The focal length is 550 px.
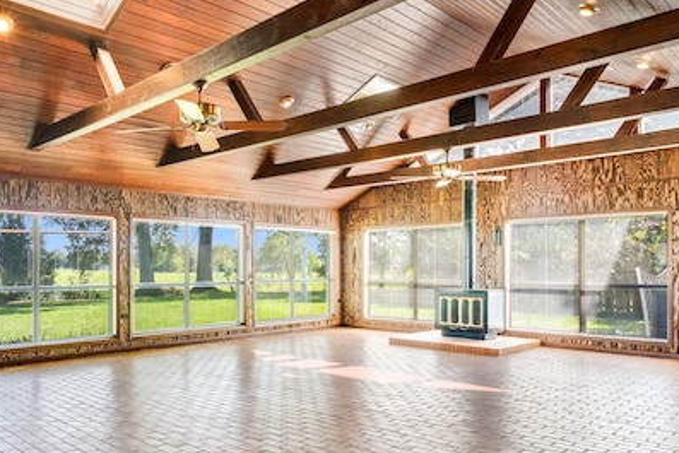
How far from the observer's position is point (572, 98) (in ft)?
20.7

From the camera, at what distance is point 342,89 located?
7.89m

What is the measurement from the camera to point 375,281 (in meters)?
12.0

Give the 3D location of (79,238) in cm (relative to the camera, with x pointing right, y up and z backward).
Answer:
(-448, -20, -894)

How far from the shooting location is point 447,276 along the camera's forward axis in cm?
1106

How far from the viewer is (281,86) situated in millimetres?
7223

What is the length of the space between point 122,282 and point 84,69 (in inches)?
146

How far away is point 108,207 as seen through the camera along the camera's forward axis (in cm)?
815

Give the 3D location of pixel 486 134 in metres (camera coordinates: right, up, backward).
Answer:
(1.80, 1.13, -7.32)

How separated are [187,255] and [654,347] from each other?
24.5 ft

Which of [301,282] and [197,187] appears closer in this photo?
[197,187]

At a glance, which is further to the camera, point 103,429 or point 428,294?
point 428,294

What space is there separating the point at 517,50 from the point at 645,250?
3819 millimetres

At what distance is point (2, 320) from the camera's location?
8.90 meters

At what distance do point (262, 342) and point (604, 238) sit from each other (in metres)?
5.83

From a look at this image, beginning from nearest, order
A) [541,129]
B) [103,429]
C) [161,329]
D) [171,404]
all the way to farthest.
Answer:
[103,429] < [171,404] < [541,129] < [161,329]

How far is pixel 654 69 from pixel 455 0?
91.8 inches

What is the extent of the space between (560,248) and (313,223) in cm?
471

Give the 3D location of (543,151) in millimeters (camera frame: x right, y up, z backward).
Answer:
(2883, 1052, -8518)

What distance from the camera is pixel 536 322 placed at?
990cm

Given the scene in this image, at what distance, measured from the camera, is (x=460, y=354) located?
28.0ft

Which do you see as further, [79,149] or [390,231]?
[390,231]

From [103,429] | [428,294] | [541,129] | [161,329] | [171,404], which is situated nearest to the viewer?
[103,429]
